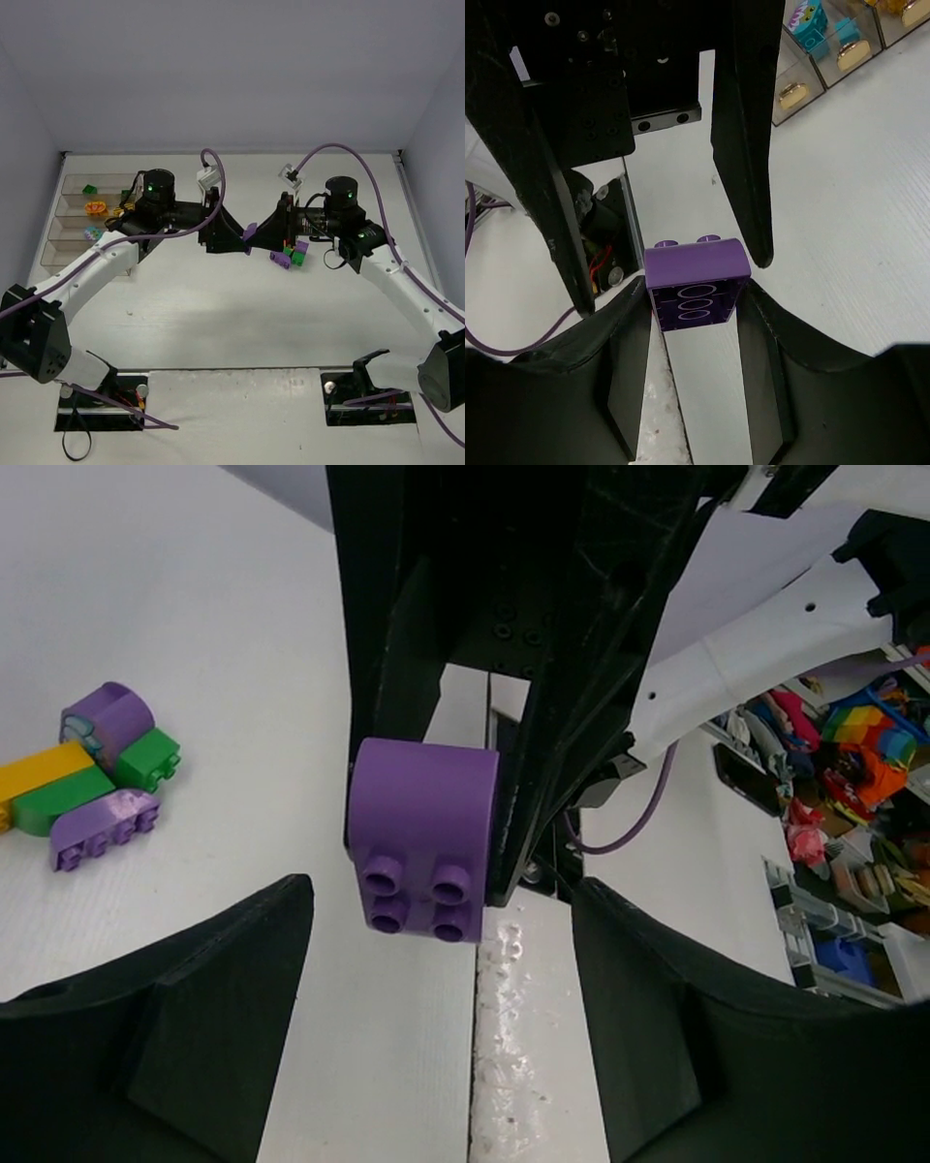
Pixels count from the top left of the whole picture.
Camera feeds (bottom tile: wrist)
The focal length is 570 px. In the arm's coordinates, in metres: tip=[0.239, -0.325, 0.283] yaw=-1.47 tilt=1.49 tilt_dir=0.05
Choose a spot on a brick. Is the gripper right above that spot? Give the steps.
Brick: pixel (425, 837)
Spot straight below the gripper: (438, 888)
Offset right in the picture ≈ -0.016 m
Offset up in the picture ≈ -0.001 m
Picture right, in the arm's axes = (cos(yaw), sin(yaw)) = (cos(-1.47), sin(-1.47)) = (0.101, -0.995)
Picture up, in the arm's axes = (-sin(yaw), cos(yaw)) = (0.995, 0.101)
Move = offset right × picture right + offset up × picture up = -0.016 × (0.101, -0.995) + (-0.001) × (0.995, 0.101) = (-0.003, 0.016) m
Target = tip + move = (0.239, -0.325) + (-0.003, 0.016) = (0.236, -0.309) m
Distance to move = √((-0.003)² + 0.016²) = 0.016 m
Lined up (within 0.02 m)? 0.016 < 0.02, so yes
